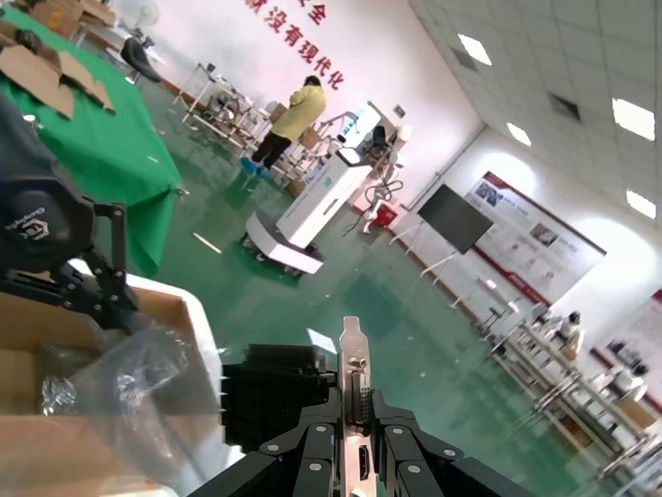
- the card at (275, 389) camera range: 26.5 centimeters
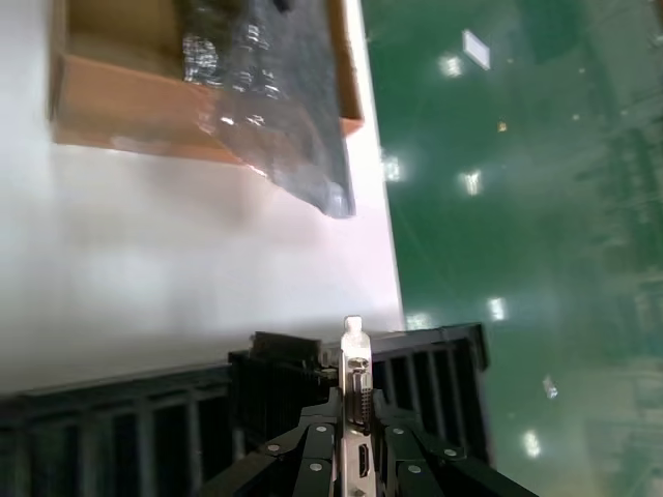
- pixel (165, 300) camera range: 46.9 centimeters
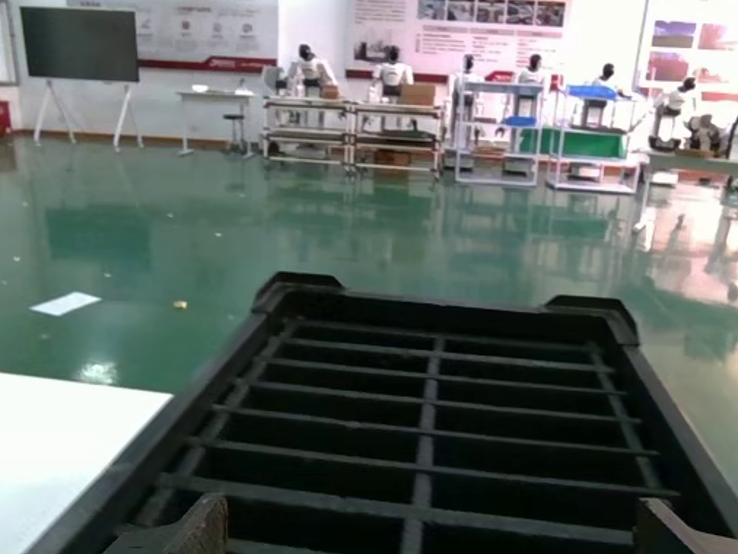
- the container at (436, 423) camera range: 41.4 centimeters
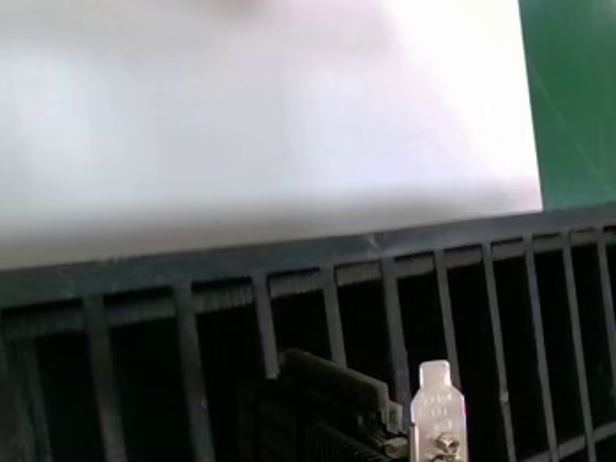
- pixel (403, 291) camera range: 41.8 centimeters
